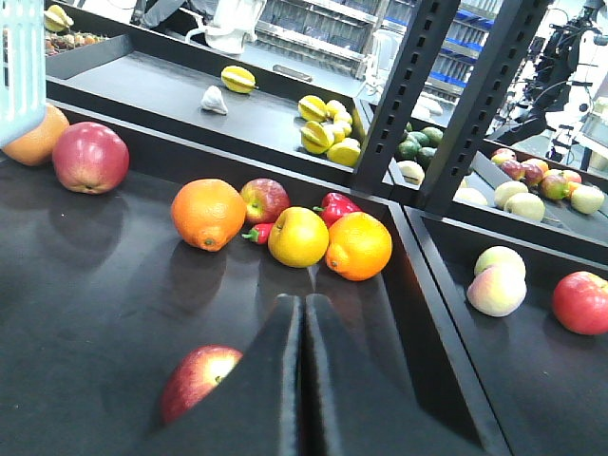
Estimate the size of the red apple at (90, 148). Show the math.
True size ≈ 9.6 cm
Edge pixels: (90, 122), (90, 193)
Size in pixels = 193 − 122 = 71 px
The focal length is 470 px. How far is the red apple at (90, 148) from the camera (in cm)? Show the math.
Distance = focal length × true size ÷ size in pixels = 470 × 9.6 ÷ 71 = 63.5 cm
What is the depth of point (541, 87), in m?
2.43
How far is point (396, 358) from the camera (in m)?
0.55
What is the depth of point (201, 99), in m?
1.26
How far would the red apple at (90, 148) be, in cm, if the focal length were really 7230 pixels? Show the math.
Distance = focal length × true size ÷ size in pixels = 7230 × 9.6 ÷ 71 = 977.6 cm
